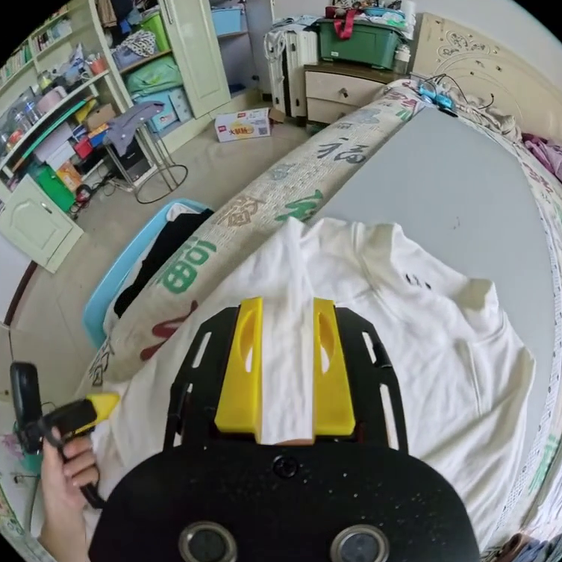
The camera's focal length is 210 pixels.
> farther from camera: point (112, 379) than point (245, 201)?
nope
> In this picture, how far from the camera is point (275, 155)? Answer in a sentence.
The distance from the camera to point (275, 155) is 142 cm.
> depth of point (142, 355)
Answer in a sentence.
Seen from the camera, point (142, 355) lies at a depth of 24 cm.
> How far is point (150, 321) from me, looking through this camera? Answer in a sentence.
The distance between the lens and point (150, 321) is 26 cm.
